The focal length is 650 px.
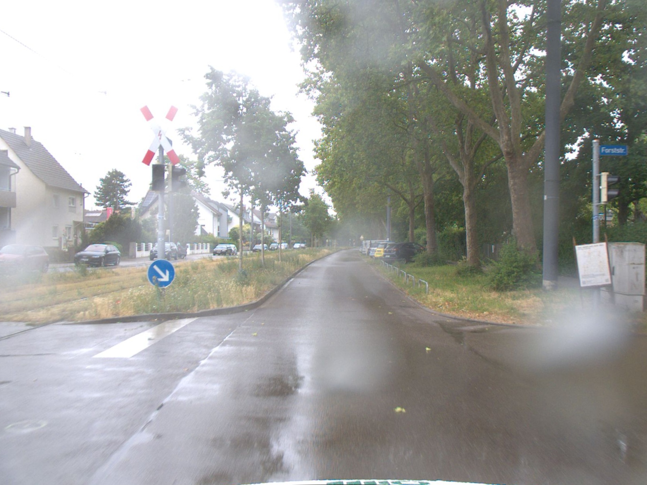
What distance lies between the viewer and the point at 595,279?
13.7m

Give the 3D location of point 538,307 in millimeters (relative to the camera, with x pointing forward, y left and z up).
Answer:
(15376, -5114, -1466)

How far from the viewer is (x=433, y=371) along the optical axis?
25.7ft

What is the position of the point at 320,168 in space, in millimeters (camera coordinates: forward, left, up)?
(51904, 239, 5626)

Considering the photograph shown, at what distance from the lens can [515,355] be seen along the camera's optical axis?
923 centimetres

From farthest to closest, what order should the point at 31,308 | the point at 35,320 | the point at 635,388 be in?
the point at 31,308, the point at 35,320, the point at 635,388

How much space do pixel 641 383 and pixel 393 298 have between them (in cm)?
1273

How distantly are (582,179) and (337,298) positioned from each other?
9.36m

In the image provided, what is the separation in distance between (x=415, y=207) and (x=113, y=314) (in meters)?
40.8

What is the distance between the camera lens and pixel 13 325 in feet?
41.9

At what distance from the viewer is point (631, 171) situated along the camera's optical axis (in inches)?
792

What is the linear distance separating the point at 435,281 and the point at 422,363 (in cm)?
1621

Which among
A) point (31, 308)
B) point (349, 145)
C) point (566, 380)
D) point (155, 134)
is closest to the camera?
point (566, 380)

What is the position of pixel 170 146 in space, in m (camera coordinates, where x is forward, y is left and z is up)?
(14.19, 3.29, 1.97)

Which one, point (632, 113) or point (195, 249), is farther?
point (632, 113)

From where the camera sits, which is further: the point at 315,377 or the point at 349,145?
the point at 349,145

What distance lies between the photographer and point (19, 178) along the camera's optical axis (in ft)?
186

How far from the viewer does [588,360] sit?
28.9 feet

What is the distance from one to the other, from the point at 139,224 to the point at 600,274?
9891 mm

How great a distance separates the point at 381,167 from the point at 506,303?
969 inches

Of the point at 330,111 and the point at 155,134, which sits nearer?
the point at 155,134

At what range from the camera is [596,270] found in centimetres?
1332

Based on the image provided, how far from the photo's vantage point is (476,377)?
7.69m
